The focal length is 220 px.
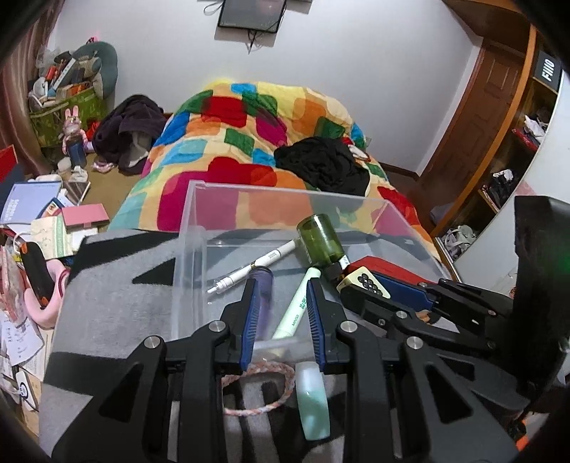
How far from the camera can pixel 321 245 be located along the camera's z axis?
9.13 inches

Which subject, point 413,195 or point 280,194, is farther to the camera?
point 413,195

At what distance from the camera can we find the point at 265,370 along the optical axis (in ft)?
0.46

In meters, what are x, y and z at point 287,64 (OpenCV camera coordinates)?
(0.013, -1.189, 1.251)

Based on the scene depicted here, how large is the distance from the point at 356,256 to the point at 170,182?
366 mm

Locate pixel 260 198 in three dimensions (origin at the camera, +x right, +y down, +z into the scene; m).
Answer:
(-0.026, -0.033, 0.229)

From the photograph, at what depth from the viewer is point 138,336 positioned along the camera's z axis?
139 millimetres

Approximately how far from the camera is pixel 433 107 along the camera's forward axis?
1571 millimetres

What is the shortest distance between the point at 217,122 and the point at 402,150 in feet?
6.80

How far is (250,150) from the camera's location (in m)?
0.64

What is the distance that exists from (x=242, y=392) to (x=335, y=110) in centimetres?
94.5

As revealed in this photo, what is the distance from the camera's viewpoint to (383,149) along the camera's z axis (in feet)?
6.43

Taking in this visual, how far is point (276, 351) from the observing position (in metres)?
0.12

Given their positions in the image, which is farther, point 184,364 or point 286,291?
point 286,291

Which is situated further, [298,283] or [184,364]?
[298,283]

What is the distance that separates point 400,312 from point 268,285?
0.12m

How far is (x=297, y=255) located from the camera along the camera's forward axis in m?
0.26

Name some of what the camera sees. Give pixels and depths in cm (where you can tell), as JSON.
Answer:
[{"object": "mint bangle", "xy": [314, 402]}, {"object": "purple tube", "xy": [262, 285]}, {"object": "grey blanket", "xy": [118, 306], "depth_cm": 14.8}, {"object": "pale green pen", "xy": [298, 306], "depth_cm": 19.1}, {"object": "braided bracelet", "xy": [257, 388]}]
